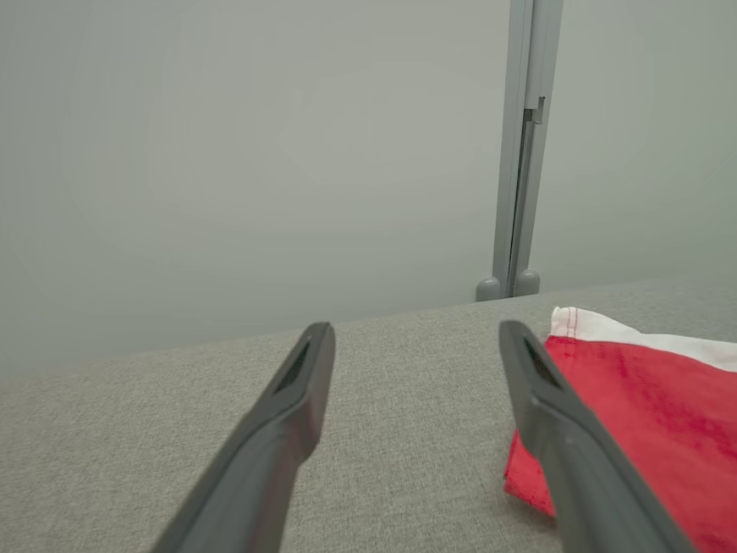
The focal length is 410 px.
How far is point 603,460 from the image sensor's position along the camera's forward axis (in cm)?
6.0

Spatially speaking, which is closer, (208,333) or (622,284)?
(622,284)

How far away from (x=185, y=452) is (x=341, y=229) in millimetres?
401

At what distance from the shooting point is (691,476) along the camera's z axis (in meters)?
0.151

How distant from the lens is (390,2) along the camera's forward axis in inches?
19.15

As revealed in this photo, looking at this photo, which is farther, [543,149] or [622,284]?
[543,149]

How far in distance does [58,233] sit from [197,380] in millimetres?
393

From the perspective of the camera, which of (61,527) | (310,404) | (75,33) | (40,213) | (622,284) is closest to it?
(310,404)

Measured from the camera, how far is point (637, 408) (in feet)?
0.648

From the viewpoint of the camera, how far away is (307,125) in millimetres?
535

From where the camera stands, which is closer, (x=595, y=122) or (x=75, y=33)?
(x=75, y=33)

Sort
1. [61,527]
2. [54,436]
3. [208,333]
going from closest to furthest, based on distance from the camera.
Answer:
[61,527], [54,436], [208,333]

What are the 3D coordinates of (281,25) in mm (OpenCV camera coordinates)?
(-94, -277, 488)

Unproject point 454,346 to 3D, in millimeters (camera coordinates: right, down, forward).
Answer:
(63, 52, 295)

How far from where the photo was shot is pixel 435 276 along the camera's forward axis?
0.643 m

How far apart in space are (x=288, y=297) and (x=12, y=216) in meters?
0.337

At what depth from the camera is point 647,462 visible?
0.164 meters

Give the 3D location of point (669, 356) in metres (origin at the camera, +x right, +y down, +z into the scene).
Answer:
(0.176, 0.047, 0.216)

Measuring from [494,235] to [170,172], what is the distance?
0.444 meters

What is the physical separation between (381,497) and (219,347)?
19.7cm

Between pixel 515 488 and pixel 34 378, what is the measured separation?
1.153ft

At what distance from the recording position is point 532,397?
7.6 centimetres

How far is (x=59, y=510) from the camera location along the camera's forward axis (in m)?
0.209
